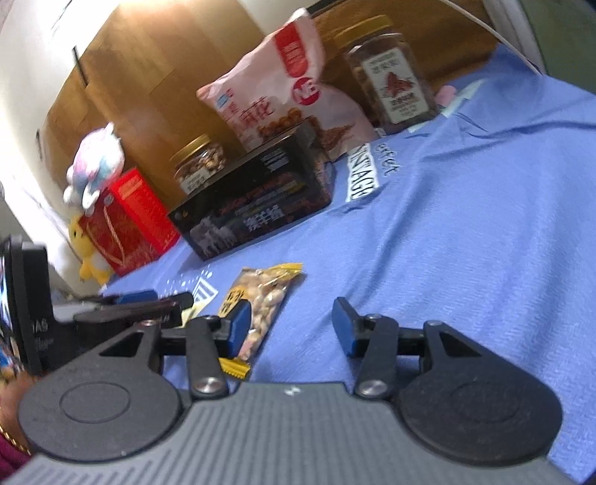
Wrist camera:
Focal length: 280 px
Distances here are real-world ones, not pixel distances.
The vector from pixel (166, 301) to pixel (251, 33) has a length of 0.44 metres.
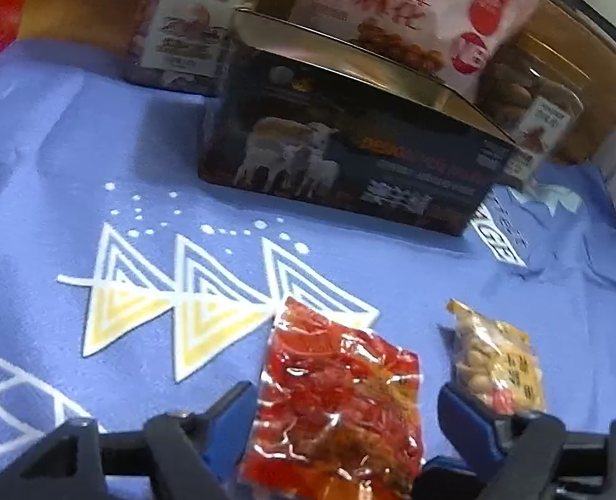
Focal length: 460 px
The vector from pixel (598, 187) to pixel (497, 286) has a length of 0.42 metres.
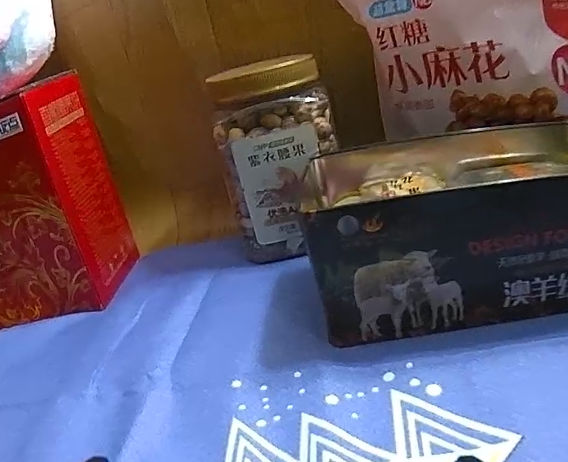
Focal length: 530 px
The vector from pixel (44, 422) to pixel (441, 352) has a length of 0.24 metres.
